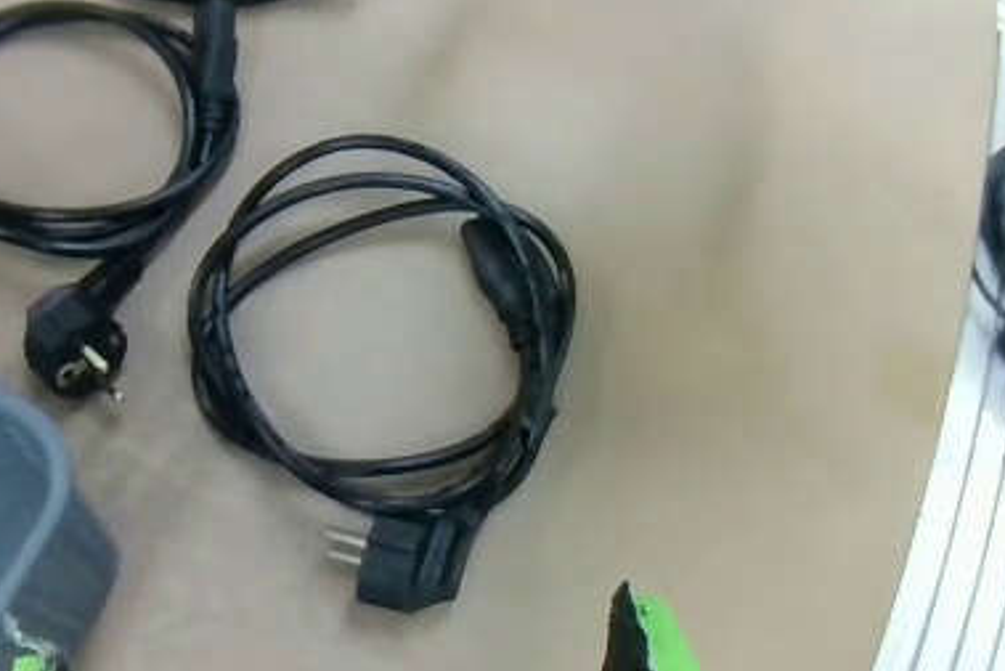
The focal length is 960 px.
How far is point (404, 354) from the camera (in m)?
0.395
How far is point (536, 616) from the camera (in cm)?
36.5
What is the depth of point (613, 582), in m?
0.370
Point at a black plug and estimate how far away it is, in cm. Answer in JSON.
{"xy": [409, 560], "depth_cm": 33.8}
